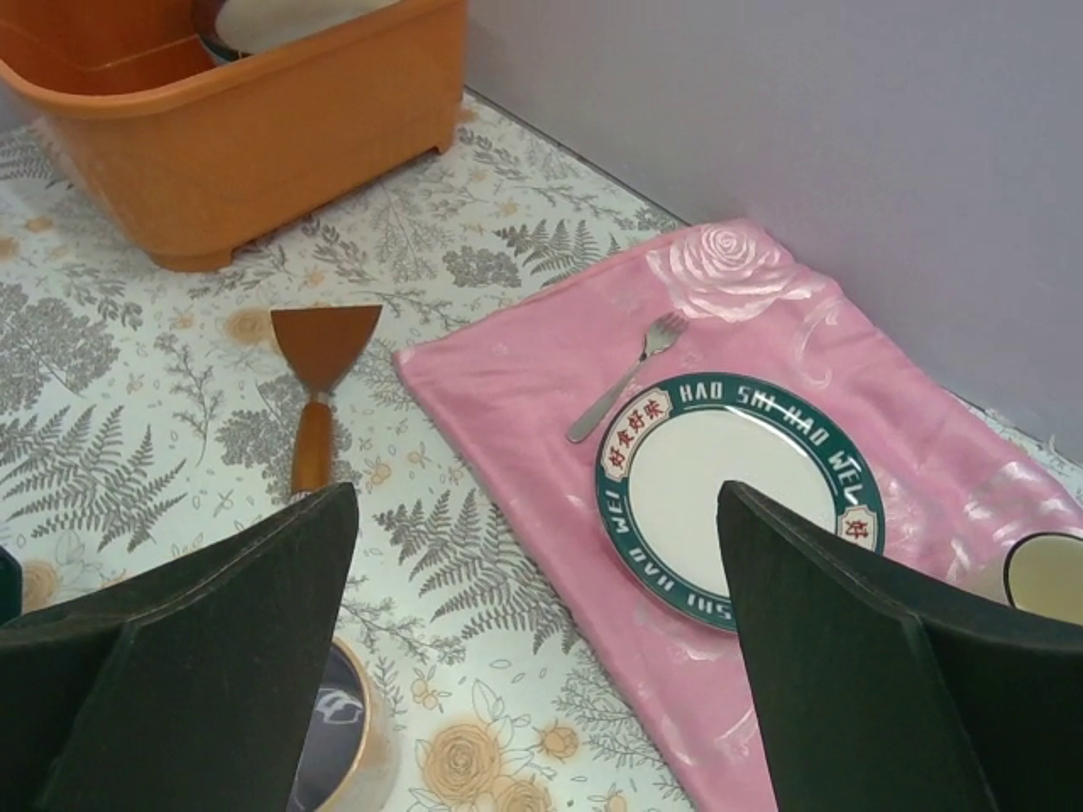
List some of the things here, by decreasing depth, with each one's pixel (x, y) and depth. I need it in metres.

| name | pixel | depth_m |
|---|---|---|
| metal fork | [662, 334] | 0.550 |
| spatula with wooden handle | [320, 345] | 0.523 |
| pink placemat | [506, 388] | 0.507 |
| white plate with green rim | [664, 460] | 0.478 |
| orange plastic basin | [193, 159] | 0.471 |
| white cup | [1041, 574] | 0.369 |

